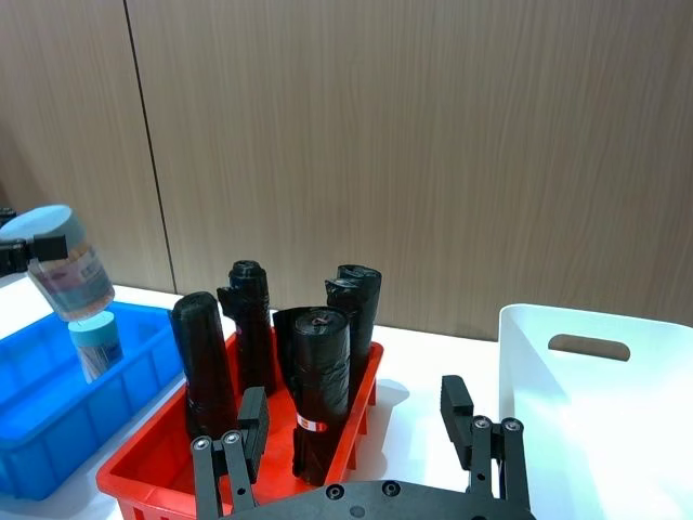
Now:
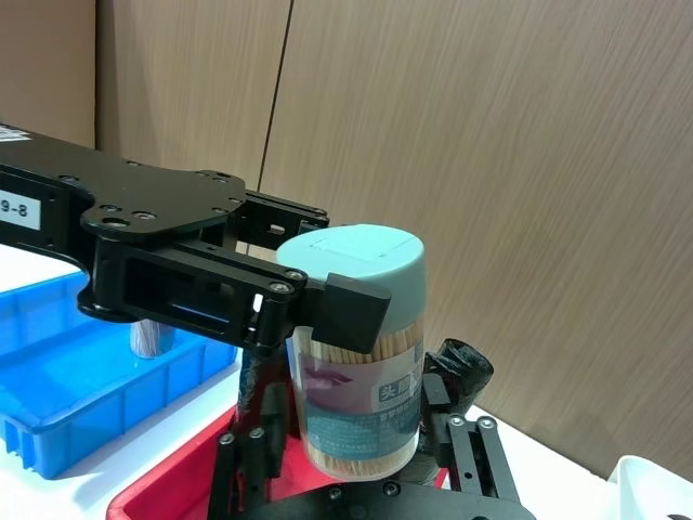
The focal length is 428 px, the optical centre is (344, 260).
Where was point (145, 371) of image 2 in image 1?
[101, 381]
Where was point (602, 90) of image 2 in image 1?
[398, 41]
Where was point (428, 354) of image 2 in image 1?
[327, 282]
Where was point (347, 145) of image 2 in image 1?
[224, 152]
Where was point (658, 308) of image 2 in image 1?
[502, 192]
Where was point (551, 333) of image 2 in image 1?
[438, 244]
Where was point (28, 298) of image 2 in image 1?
out of view
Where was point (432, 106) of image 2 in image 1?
[280, 96]
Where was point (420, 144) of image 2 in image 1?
[282, 130]
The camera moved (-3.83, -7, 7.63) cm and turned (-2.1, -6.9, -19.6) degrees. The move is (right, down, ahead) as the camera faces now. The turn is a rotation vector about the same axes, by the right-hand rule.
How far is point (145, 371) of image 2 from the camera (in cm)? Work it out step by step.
Same point in image 1: (101, 381)
Lens distortion: small
With the camera's turn undone = (101, 381) rotated by (2.1, 6.9, 19.6) degrees = (144, 284)
Disparity in y = 284 − 371 = -87 px
Pixels from centre = 284 − 260 = 24 px
Depth = (focal length × move down − pixels from centre × move ahead) ÷ disparity = (428 × (-7) − 24 × 7.63) ÷ (-87) = (-2996 − 183.12) ÷ (-87) = -3179.12 ÷ (-87) = 36.5 cm
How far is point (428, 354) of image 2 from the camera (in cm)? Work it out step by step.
Same point in image 1: (327, 282)
Lens distortion: small
With the camera's turn undone = (327, 282) rotated by (2.1, 6.9, 19.6) degrees = (374, 268)
Disparity in y = 268 − 354 = -86 px
Pixels from centre = 268 − 260 = 8 px
Depth = (focal length × move down − pixels from centre × move ahead) ÷ disparity = (428 × (-7) − 8 × 7.63) ÷ (-86) = (-2996 − 61.04) ÷ (-86) = -3057.04 ÷ (-86) = 35.5 cm
